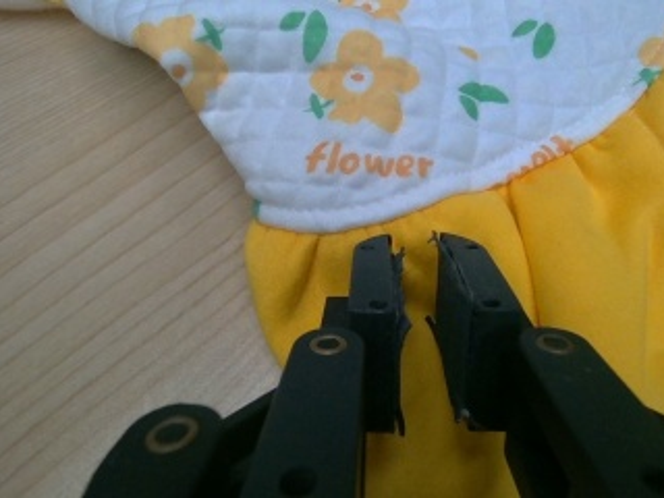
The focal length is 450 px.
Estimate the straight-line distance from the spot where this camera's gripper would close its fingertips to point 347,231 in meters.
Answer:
0.019

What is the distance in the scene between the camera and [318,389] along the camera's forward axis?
6.1 centimetres

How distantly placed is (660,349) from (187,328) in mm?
114

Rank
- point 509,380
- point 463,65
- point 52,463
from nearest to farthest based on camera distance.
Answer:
point 509,380 < point 52,463 < point 463,65

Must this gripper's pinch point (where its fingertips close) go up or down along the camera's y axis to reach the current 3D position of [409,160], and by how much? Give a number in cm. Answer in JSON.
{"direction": "up", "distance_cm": 3.0}

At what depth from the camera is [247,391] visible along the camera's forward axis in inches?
4.21

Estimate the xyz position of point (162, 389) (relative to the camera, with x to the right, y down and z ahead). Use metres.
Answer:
(-0.040, 0.033, 0.109)

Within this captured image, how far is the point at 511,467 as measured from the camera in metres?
0.072

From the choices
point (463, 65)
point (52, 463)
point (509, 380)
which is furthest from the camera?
point (463, 65)

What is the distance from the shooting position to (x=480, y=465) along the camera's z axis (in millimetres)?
81

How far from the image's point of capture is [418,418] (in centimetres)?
8.5

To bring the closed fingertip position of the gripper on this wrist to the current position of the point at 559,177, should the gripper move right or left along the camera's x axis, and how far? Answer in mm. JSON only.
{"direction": "right", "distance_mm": 42}

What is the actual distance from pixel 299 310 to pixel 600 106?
10.2cm

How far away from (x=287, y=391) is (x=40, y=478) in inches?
3.09

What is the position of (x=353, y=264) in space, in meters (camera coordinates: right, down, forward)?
(0.004, 0.003, 0.087)

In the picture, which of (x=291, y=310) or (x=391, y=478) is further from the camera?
(x=291, y=310)

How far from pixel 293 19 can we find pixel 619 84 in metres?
0.095

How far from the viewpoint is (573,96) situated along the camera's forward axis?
0.124m

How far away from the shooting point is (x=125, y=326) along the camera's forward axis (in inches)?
4.61

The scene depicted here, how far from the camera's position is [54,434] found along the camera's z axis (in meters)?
0.107

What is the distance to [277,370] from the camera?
0.108 m

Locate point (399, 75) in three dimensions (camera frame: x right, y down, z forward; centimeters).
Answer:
(1.9, -4.8, 12.2)

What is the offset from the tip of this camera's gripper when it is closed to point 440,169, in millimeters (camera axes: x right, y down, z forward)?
(10, -28, 7)

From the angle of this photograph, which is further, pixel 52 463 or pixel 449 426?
pixel 52 463

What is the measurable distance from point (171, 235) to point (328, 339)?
73 millimetres

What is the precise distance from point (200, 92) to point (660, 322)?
0.133 m

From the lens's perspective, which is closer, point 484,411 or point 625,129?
point 484,411
